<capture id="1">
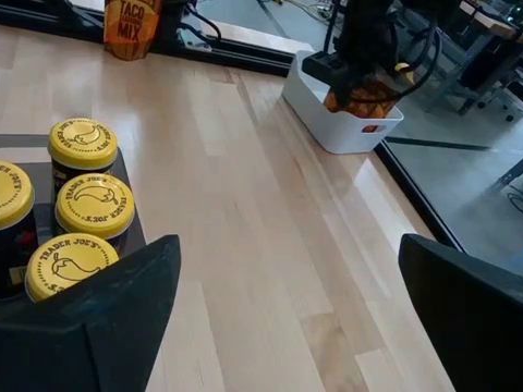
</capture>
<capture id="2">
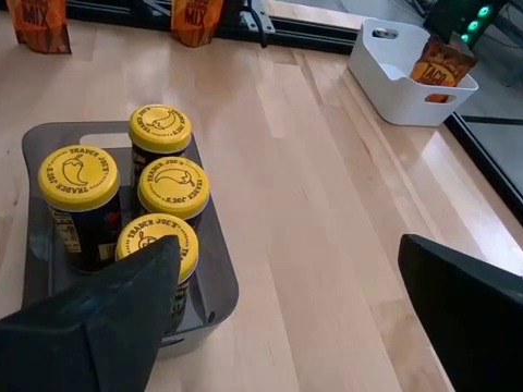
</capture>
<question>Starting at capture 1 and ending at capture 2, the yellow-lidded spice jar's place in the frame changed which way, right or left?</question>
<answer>right</answer>
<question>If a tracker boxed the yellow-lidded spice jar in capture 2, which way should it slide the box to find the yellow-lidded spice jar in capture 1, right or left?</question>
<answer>left</answer>
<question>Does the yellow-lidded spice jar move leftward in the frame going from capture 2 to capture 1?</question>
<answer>yes</answer>
